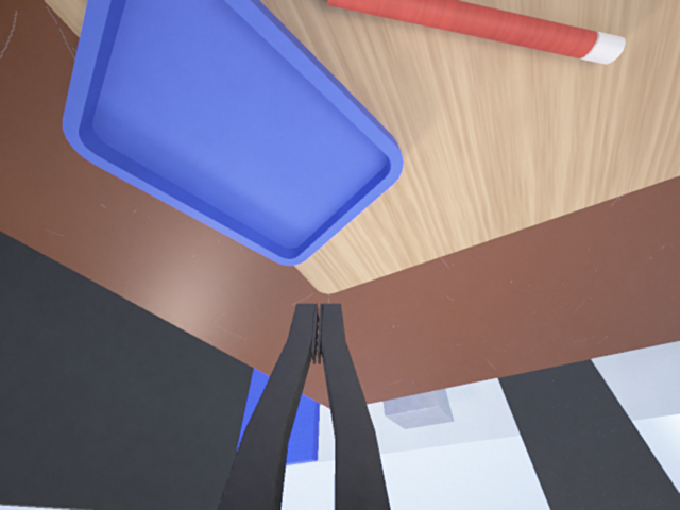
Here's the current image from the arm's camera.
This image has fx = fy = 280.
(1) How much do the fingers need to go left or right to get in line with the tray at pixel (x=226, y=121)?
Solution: Left 0.047 metres
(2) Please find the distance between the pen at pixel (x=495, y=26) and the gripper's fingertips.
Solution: 0.148 metres
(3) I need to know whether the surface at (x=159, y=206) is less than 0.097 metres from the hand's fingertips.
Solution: No
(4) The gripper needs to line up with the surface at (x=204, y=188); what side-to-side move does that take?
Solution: Left 0.072 metres
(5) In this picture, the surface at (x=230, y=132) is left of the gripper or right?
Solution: Left
